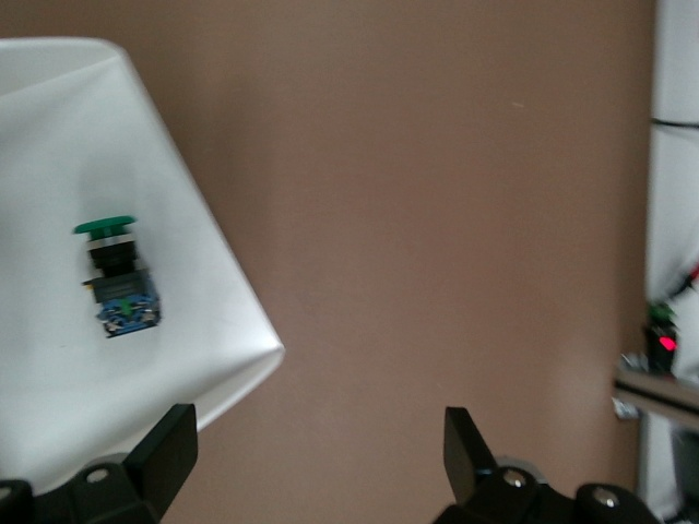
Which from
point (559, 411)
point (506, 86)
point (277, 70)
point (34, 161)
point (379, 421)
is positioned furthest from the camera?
point (559, 411)

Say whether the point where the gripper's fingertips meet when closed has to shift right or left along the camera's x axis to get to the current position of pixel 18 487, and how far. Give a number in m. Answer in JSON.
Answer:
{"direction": "left", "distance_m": 0.072}

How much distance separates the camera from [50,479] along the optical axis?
0.980ft

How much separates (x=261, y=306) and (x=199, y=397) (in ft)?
0.291

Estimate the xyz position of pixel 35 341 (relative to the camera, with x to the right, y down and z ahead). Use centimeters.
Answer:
(-22.6, 5.5, 29.8)

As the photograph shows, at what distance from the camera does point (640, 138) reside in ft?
1.635

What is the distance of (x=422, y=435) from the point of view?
43.1 cm

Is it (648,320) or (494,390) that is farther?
(648,320)

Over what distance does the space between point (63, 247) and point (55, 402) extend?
114mm

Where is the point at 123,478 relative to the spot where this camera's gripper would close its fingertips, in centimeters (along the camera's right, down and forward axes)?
(-4.7, -0.5, -5.7)

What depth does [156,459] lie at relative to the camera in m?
0.119

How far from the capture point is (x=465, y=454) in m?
0.119

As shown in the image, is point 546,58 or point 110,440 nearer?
point 110,440

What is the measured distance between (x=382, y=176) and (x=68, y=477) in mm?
348

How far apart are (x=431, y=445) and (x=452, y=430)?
1.101 ft

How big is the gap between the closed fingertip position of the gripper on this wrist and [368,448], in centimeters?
27.8

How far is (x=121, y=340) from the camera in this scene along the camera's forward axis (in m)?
0.321

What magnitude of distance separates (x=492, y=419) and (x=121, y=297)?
0.383 metres

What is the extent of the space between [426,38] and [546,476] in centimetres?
49.5

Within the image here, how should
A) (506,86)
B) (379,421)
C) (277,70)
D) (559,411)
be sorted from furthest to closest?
1. (559,411)
2. (506,86)
3. (379,421)
4. (277,70)

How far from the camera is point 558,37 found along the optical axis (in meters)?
0.460

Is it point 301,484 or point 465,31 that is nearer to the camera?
point 301,484

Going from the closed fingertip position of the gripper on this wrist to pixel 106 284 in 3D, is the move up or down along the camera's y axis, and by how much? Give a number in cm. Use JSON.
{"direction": "up", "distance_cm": 4.5}

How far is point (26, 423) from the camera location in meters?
0.301

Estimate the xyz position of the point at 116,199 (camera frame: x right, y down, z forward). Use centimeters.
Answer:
(-18.0, -4.9, 32.0)

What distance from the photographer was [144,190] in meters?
0.326

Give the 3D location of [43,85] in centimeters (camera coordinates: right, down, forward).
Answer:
(-21.8, -12.6, 29.5)
